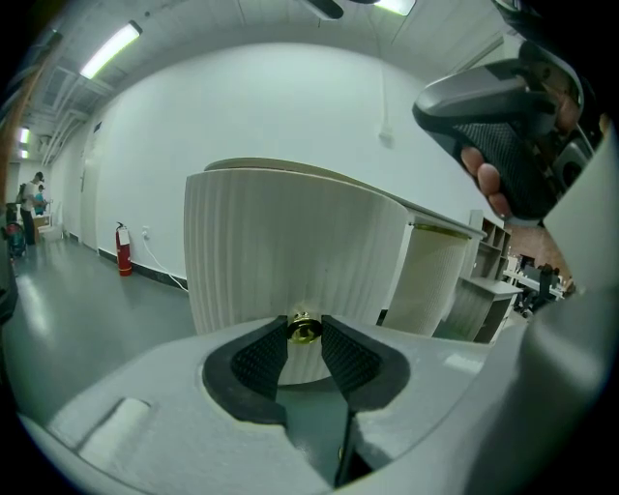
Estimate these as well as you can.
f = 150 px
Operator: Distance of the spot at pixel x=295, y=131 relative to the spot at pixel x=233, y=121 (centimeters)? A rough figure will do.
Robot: 44 centimeters
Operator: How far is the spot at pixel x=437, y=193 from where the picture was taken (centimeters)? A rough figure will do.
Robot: 87 centimeters
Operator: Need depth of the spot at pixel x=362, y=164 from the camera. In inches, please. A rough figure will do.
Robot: 33 inches
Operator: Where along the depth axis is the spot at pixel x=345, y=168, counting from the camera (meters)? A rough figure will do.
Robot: 0.83 meters
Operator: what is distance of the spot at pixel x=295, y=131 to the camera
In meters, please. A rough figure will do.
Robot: 0.77 meters
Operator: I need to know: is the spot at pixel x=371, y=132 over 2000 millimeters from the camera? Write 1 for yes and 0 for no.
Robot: 0
